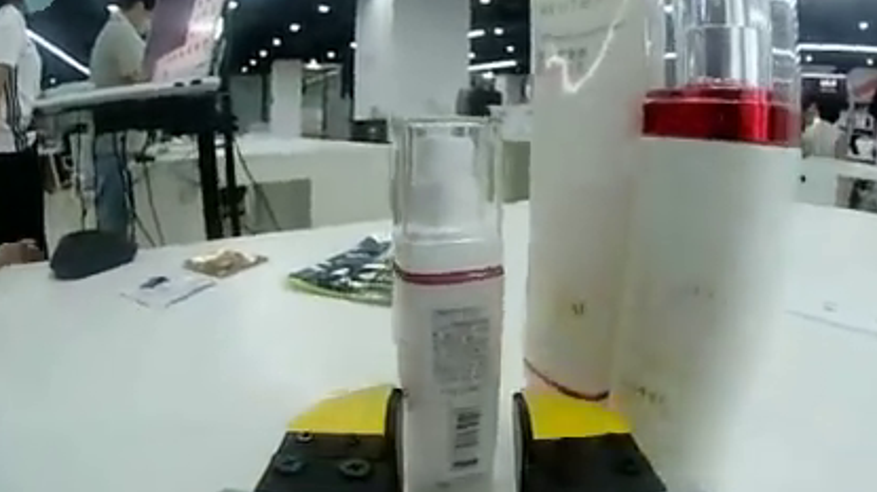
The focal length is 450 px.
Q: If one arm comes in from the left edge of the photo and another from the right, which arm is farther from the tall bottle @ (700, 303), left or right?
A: left
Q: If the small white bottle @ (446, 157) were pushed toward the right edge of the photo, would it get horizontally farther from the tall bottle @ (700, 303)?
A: no
